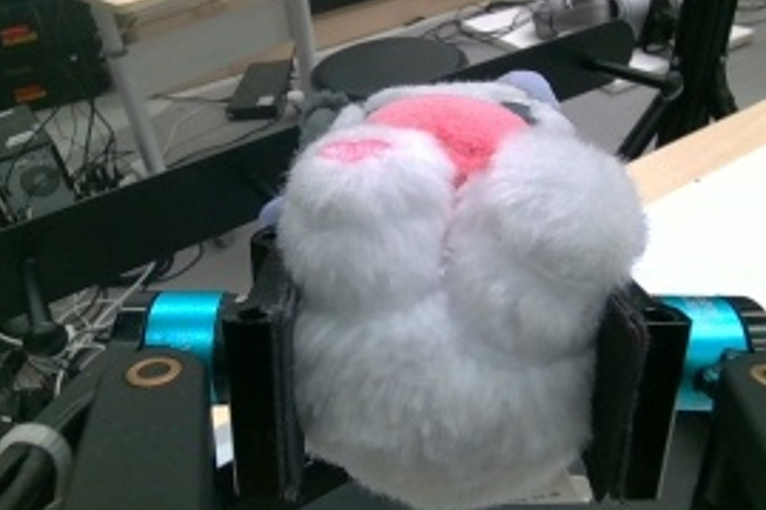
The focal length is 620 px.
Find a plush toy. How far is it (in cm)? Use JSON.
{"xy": [448, 294], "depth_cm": 7.4}
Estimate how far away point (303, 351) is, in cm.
7.7
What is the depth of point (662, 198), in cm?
46.3
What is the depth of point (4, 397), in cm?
123.1
